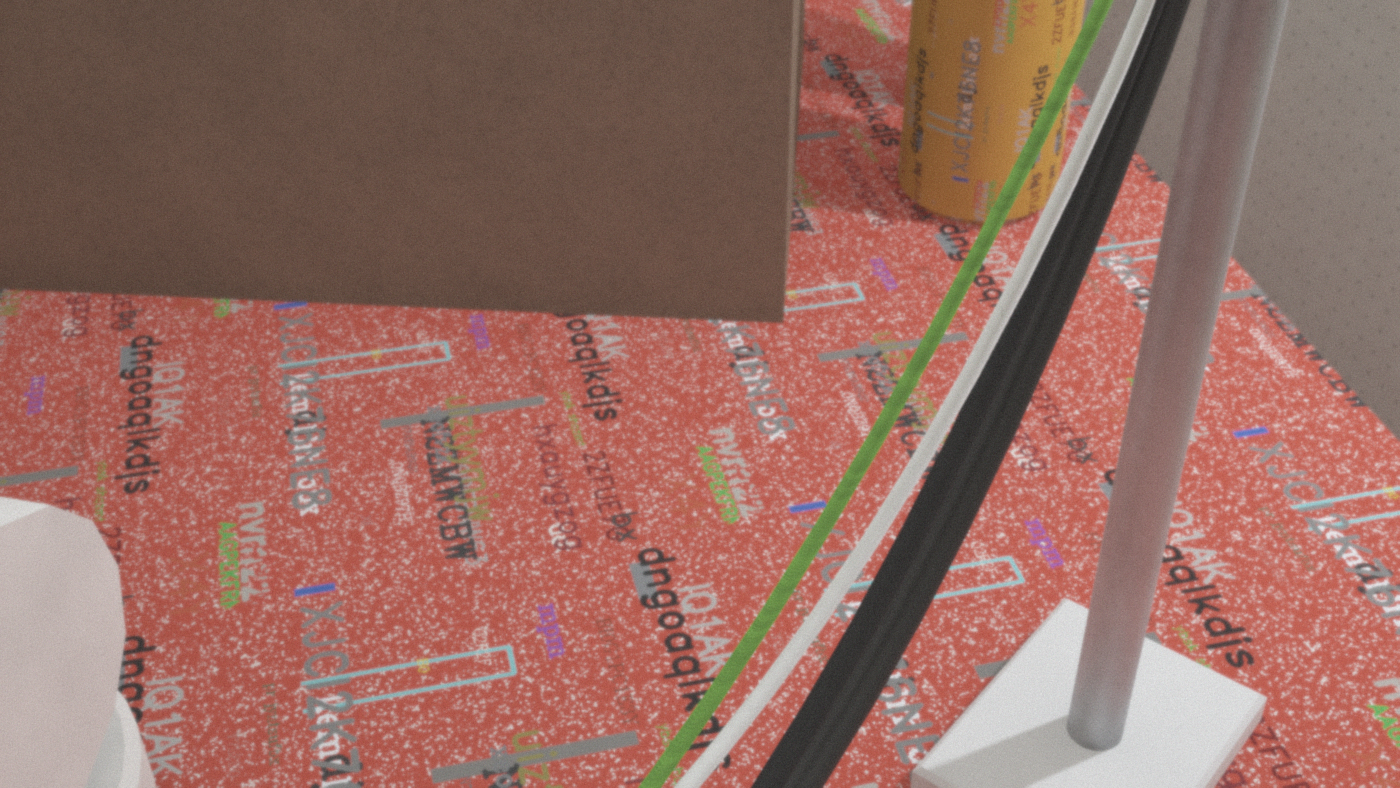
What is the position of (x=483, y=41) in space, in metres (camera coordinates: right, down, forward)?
(-0.087, -0.141, 0.669)

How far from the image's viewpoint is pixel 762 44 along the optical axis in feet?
2.164

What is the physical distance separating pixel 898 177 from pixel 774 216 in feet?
0.465

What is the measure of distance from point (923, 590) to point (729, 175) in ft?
1.210

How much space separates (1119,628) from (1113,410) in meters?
0.210

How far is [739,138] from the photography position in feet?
2.251

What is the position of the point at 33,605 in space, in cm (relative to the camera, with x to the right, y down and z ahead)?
(-17.9, 5.7, 44.7)

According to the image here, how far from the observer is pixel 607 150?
69.5cm

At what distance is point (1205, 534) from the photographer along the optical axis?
2.070ft

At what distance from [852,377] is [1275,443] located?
0.570 feet

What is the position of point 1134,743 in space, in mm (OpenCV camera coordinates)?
(139, 112, 532)

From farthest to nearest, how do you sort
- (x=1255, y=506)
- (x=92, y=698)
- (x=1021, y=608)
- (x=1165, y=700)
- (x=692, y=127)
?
1. (x=692, y=127)
2. (x=1255, y=506)
3. (x=1021, y=608)
4. (x=1165, y=700)
5. (x=92, y=698)

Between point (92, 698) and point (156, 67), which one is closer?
point (92, 698)

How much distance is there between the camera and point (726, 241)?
2.354 ft

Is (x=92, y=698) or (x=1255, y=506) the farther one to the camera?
(x=1255, y=506)

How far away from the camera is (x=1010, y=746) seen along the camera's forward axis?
1.742 ft

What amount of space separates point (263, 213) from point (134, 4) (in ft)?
0.339

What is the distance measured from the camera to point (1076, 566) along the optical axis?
617mm

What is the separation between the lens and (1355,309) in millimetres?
1060

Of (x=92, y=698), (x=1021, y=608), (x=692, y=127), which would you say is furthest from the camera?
(x=692, y=127)

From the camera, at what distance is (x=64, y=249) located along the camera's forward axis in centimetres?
74.9

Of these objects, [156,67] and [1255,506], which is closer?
[1255,506]

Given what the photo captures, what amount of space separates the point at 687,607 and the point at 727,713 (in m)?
0.052
